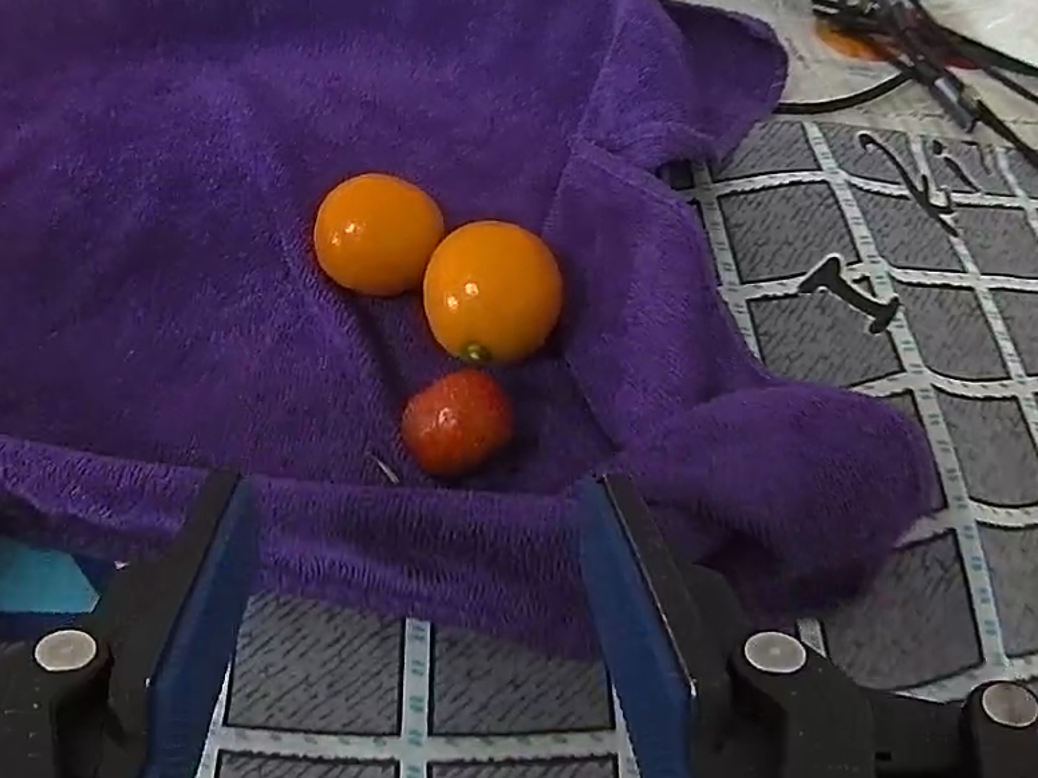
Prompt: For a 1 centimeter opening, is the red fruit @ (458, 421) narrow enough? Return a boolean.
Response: False

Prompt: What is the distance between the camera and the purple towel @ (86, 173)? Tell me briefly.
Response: The camera depth at the purple towel @ (86, 173) is 25.8 centimeters.

